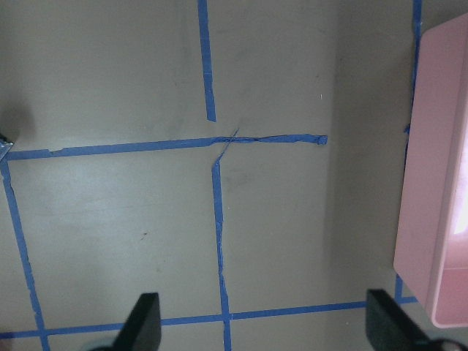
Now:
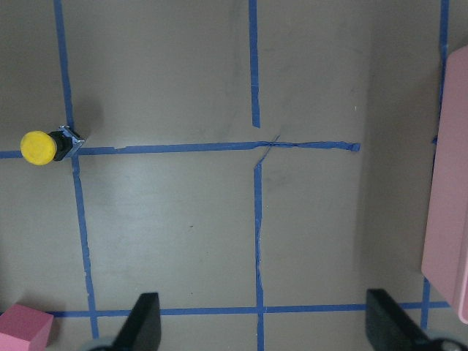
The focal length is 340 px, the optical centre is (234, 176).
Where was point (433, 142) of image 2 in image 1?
[406, 131]
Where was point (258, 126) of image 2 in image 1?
[214, 119]
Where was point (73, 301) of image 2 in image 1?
[18, 321]
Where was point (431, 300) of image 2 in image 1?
[402, 296]
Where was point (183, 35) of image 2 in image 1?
[119, 15]
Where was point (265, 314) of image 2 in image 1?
[231, 321]
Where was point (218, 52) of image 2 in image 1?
[162, 35]
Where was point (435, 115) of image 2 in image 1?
[407, 101]
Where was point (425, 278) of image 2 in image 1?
[397, 275]
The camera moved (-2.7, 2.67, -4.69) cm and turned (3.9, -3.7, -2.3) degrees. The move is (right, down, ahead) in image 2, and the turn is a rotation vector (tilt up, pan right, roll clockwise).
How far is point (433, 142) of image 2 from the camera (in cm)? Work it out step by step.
Same point in image 1: (406, 131)
Lens distortion: small
Corrected for the turn = (406, 131) rotated by (-3.9, 3.7, 2.3) degrees = (435, 161)
Disparity in y = 161 − 142 = 19 px
Pixels from centre = 161 − 176 = -15 px
Depth = (focal length × move down − pixels from centre × move ahead) ÷ disparity = (340 × 2.67 − (-15) × (-4.69)) ÷ 19 = (907.8 − 70.35) ÷ 19 = 837.45 ÷ 19 = 44.1 cm
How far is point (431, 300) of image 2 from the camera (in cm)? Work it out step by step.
Same point in image 1: (402, 296)
Lens distortion: small
Corrected for the turn = (402, 296) rotated by (-3.9, 3.7, 2.3) degrees = (430, 335)
Disparity in y = 335 − 300 = 35 px
Pixels from centre = 335 − 176 = 159 px
Depth = (focal length × move down − pixels from centre × move ahead) ÷ disparity = (340 × 2.67 − 159 × (-4.69)) ÷ 35 = (907.8 − (-745.71)) ÷ 35 = 1653.51 ÷ 35 = 47.2 cm
